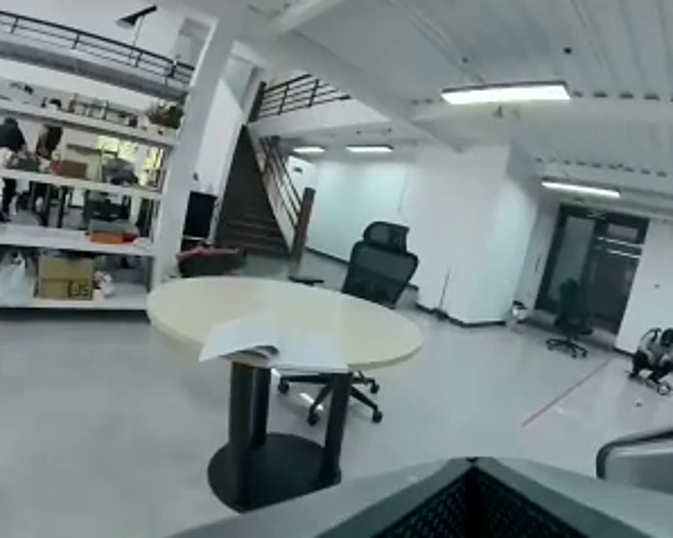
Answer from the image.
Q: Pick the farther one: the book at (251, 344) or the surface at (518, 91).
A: the surface at (518, 91)
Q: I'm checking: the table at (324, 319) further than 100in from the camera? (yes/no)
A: no
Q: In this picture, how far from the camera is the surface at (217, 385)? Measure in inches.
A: ~84.2in
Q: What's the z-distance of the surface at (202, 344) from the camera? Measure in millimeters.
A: ~858mm
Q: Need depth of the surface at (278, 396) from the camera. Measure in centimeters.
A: ~211.5cm
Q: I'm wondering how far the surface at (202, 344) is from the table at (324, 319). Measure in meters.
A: ~0.476m
